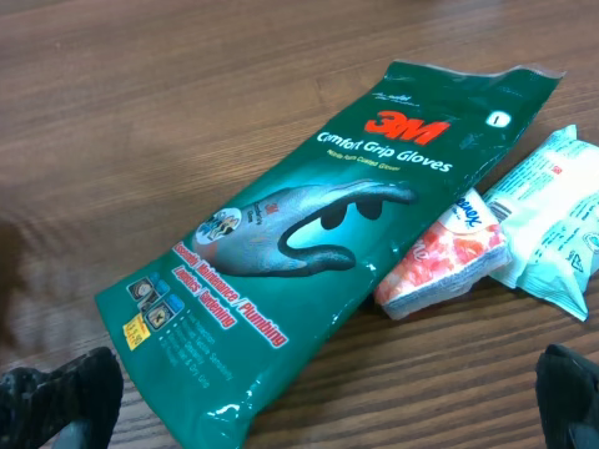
For alignment with the small orange-white packet, what lateral step should the arm take? It comes to 2.3 in to the right.
what is distance of the small orange-white packet to the camera 7.9 in or so.
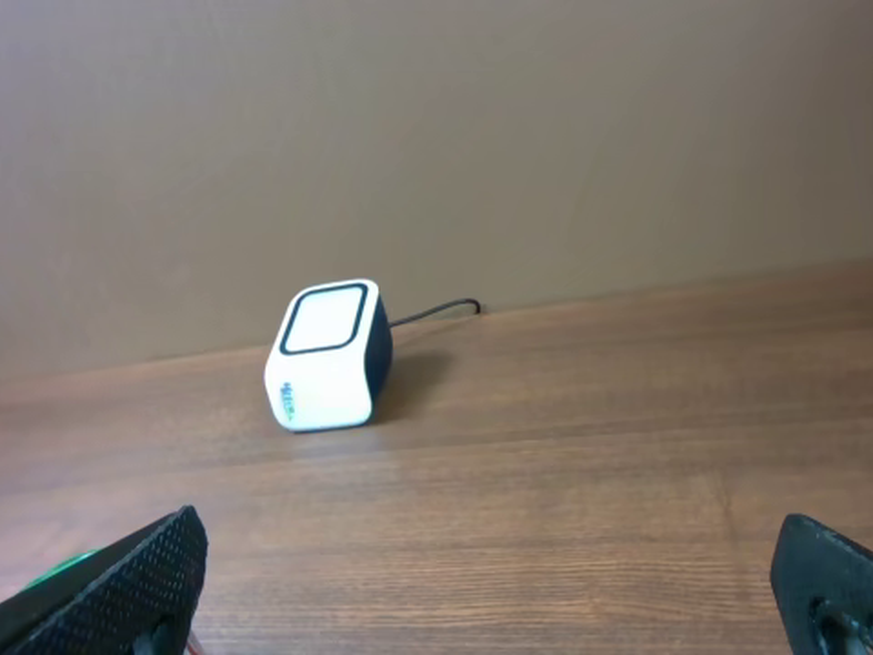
For alignment with the scanner at (328, 355), what lateral step should the arm take? It comes to 5.3 in to the left.
what is distance of the scanner at (328, 355) to the camera 19.1 in or so.
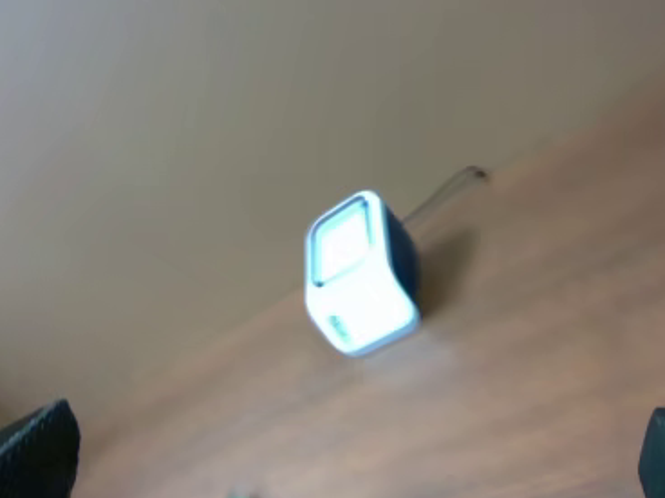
what is distance of the scanner at (364, 273) to the camera 19.6 in or so.
